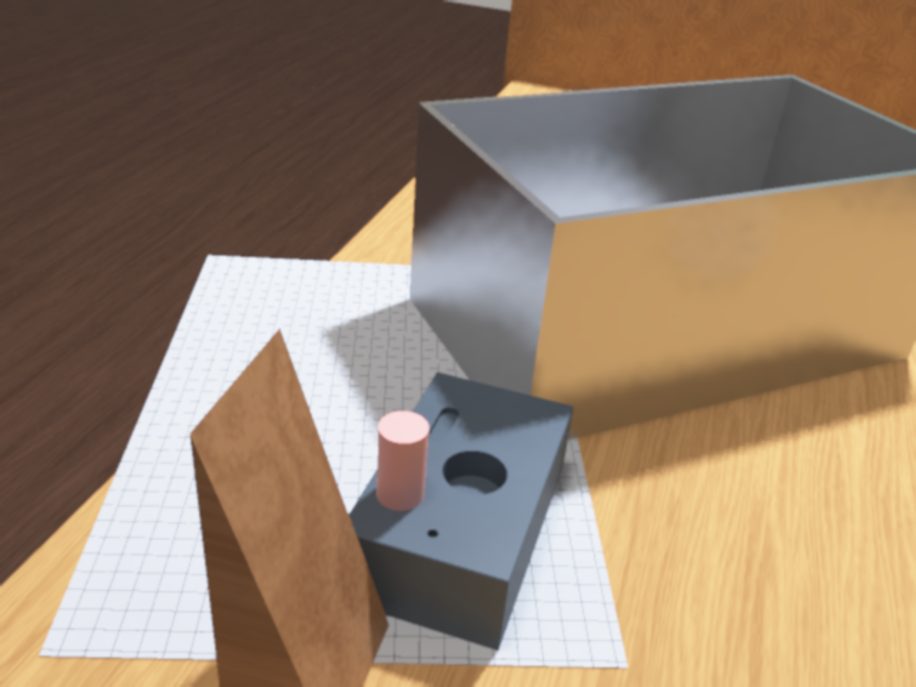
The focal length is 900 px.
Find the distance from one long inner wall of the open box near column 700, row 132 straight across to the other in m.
about 0.16 meters

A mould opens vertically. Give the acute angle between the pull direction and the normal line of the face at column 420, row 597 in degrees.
about 90 degrees

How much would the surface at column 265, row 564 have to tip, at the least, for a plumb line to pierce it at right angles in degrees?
about 72 degrees

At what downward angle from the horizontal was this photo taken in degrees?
about 33 degrees

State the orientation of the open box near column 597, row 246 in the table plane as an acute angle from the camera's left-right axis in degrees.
about 24 degrees

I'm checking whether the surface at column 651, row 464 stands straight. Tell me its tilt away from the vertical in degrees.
about 90 degrees

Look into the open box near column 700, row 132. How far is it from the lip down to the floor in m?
about 0.13 meters

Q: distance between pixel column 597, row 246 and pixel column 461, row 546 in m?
about 0.16 meters

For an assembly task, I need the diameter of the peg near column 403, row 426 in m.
about 0.02 meters

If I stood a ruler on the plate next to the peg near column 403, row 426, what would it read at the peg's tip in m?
about 0.04 meters

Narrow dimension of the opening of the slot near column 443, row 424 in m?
about 0.01 meters

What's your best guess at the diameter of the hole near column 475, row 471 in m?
about 0.03 meters

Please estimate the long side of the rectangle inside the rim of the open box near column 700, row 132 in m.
about 0.28 meters

